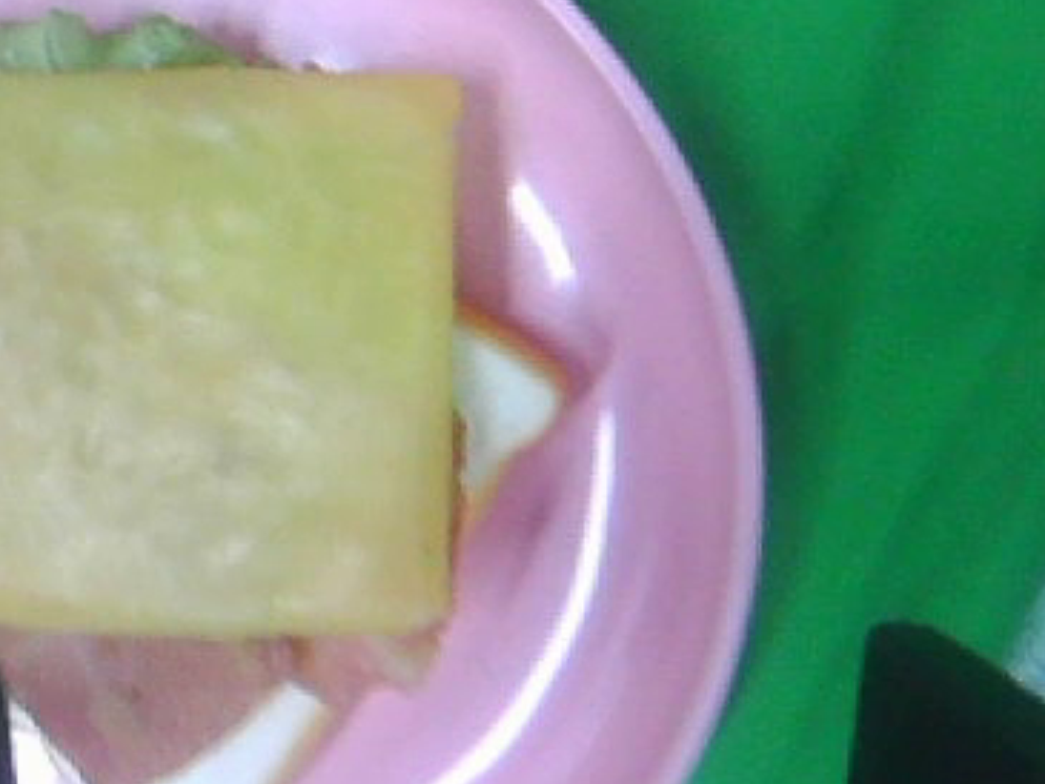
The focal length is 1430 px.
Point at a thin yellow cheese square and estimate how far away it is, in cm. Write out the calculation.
Location: (187, 270)
Opposite edges: (190, 70), (190, 633)
Apparent span = 633 − 70 = 563 px
True span ≈ 8.9 cm
Distance from the camera = focal length × true span / apparent span = 1430 × 8.9 / 563 = 22.6 cm
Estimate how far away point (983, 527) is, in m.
0.24
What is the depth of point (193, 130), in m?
0.22
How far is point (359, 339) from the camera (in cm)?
21.8
